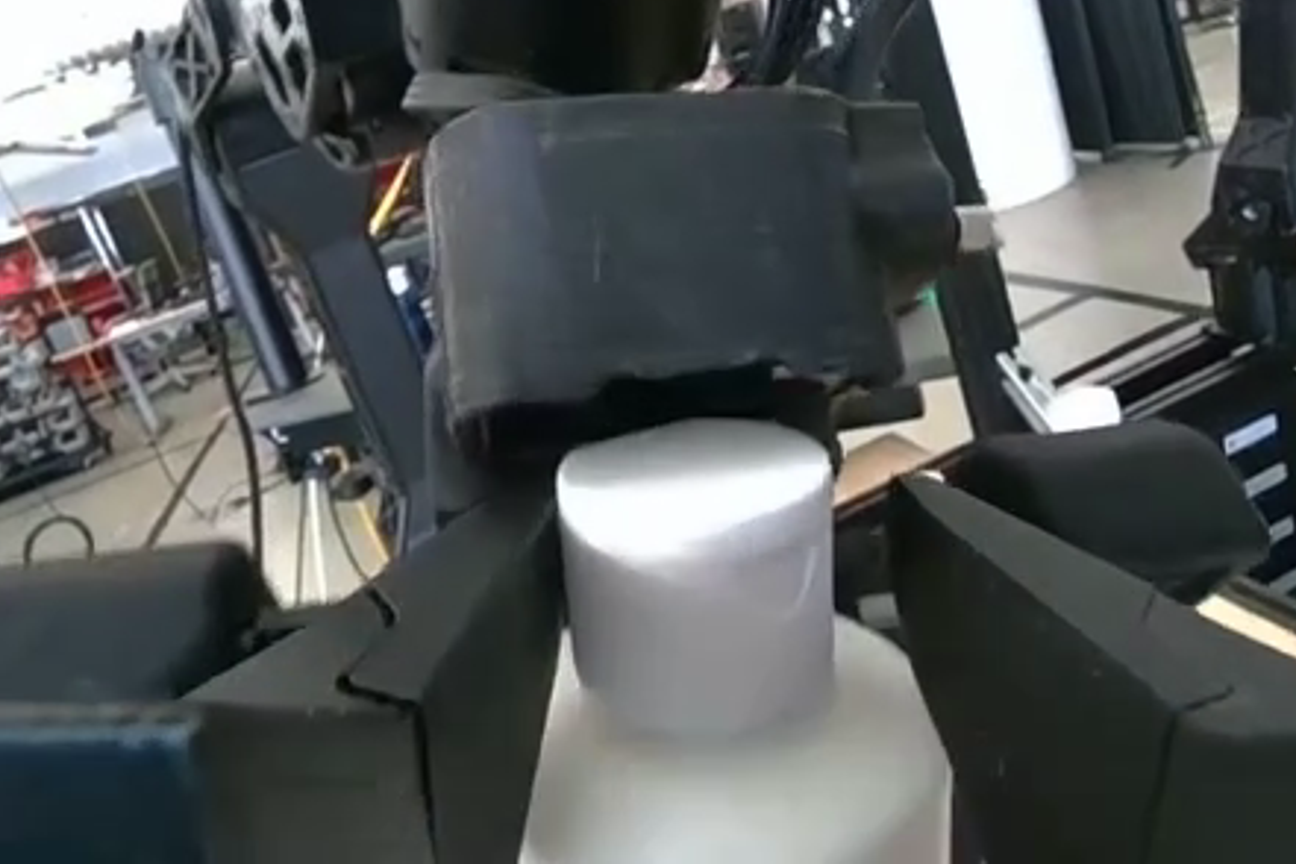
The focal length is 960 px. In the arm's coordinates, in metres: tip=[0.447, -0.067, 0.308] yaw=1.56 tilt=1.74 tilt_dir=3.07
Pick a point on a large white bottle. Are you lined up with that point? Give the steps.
Large white bottle: pixel (742, 747)
Where the gripper would land if lowered vertically: (731, 509)
Offset right in the picture ~ -0.006 m
Offset up in the picture ~ -0.018 m
Picture right, in the arm's axes = (cos(yaw), sin(yaw)) = (cos(1.56), sin(1.56)) = (0.011, 1.000)
Picture up, in the arm's axes = (-sin(yaw), cos(yaw)) = (-1.000, 0.011)
Move = offset right * picture right + offset up * picture up = -0.006 * (0.011, 1.000) + (-0.018) * (-1.000, 0.011) = (0.018, -0.006) m
Goal = tip + move = (0.447, -0.067) + (0.018, -0.006) = (0.465, -0.073) m
Length of the move = sqrt(0.018**2 + (-0.006)**2) = 0.019 m
Lined up (within 0.02 m)? 0.019 < 0.02, so yes
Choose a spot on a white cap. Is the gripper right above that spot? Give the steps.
White cap: pixel (689, 498)
Where the gripper would land if lowered vertically: (731, 509)
Offset right in the picture ~ -0.003 m
Offset up in the picture ~ -0.016 m
Picture right, in the arm's axes = (cos(yaw), sin(yaw)) = (cos(1.56), sin(1.56)) = (0.011, 1.000)
Picture up, in the arm's axes = (-sin(yaw), cos(yaw)) = (-1.000, 0.011)
Move = offset right * picture right + offset up * picture up = -0.003 * (0.011, 1.000) + (-0.016) * (-1.000, 0.011) = (0.016, -0.003) m
Goal = tip + move = (0.447, -0.067) + (0.016, -0.003) = (0.463, -0.070) m
Length of the move = sqrt(0.016**2 + (-0.003)**2) = 0.016 m
Lined up (within 0.02 m)? 0.016 < 0.02, so yes
